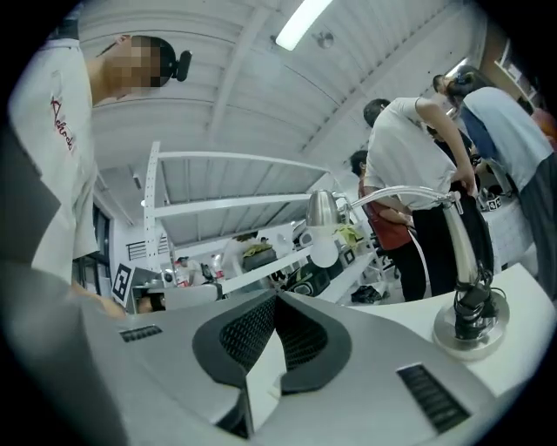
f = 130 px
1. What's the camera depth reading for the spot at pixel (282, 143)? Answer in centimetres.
228 centimeters.
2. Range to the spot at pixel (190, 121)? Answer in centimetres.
125 centimeters.
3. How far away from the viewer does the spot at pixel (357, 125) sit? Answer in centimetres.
234 centimeters.
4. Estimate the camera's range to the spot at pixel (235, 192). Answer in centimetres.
138 centimeters.
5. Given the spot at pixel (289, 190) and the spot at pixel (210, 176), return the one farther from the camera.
The spot at pixel (289, 190).
